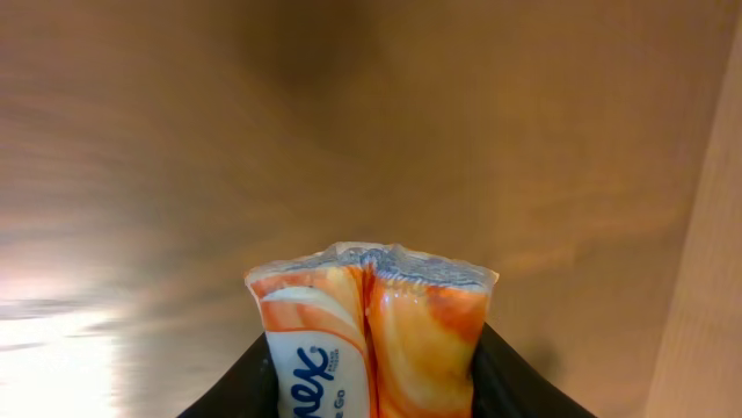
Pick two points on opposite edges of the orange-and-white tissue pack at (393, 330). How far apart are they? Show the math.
Physical span ≈ 4.3 cm
Edges: (266, 330), (480, 330)
Span in pixels = 480 − 266 = 214 px
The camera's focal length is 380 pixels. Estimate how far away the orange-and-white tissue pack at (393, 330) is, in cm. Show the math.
Distance from the camera = focal length × physical span ÷ span in pixels = 380 × 4.3 ÷ 214 = 7.6 cm
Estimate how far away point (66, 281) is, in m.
0.17
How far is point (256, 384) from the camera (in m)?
0.07
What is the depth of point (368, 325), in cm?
7.5
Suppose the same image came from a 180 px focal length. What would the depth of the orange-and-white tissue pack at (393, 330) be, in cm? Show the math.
Distance from the camera = focal length × physical span ÷ span in pixels = 180 × 4.3 ÷ 214 = 3.6 cm
